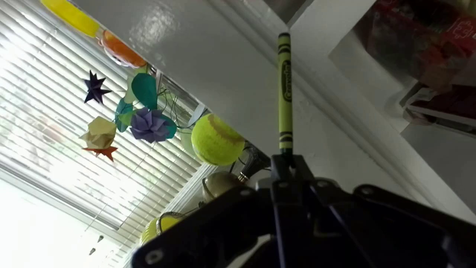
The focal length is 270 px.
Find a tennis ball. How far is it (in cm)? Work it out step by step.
Pixel: (217, 142)
Edge pixels: (194, 126), (236, 160)
Span in the image = sqrt((236 - 194)^2 + (160 - 126)^2) = 54 px
True span ≈ 6.2 cm
Depth = focal length * true span / span in the image = 270 * 6.2 / 54 = 31.0 cm
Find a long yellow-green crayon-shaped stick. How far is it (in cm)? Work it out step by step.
Pixel: (285, 82)
Edge pixels: (284, 32), (286, 154)
Span in the image = sqrt((286 - 284)^2 + (154 - 32)^2) = 122 px
True span ≈ 8.2 cm
Depth = focal length * true span / span in the image = 270 * 8.2 / 122 = 18.1 cm
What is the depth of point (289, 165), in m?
0.152
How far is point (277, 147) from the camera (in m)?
0.246
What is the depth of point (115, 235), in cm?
76.1
